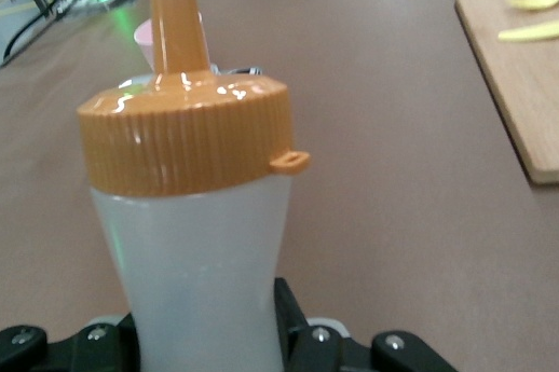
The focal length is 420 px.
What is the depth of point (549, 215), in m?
0.306
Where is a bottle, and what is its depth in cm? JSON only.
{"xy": [191, 159], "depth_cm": 9.9}
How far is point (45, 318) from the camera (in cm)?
36.1
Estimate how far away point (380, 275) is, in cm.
30.8
